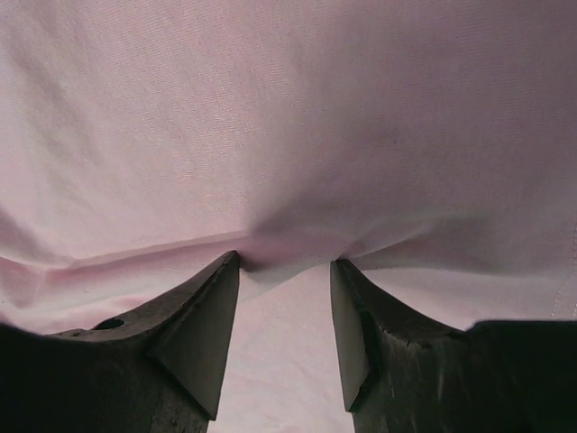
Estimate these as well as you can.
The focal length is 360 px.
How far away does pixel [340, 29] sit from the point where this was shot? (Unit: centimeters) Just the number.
9.3
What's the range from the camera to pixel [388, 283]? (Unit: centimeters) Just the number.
15.1
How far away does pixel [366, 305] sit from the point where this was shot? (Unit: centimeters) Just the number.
8.8
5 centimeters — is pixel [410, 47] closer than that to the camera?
No.
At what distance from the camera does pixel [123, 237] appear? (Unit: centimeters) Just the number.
17.9
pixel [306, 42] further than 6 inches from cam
No.
